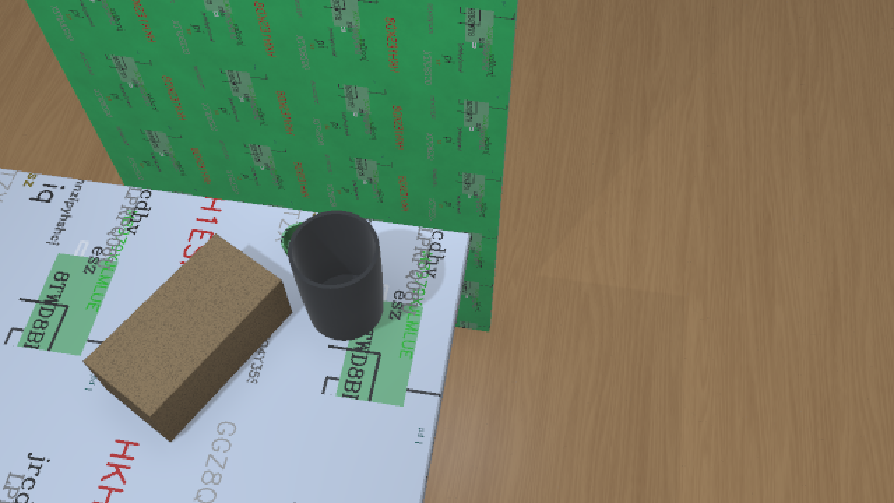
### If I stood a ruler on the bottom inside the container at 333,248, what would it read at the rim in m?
0.117

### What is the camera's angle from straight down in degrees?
31

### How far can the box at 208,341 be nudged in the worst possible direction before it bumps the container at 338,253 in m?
0.014

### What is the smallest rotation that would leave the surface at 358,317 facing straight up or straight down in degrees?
88

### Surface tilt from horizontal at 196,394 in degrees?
90

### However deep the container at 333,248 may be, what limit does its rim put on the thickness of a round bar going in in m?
0.080

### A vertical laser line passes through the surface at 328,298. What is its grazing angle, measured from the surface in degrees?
1

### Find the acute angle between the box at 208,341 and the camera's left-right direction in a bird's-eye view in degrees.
53

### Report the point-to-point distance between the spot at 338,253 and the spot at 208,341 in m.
0.165

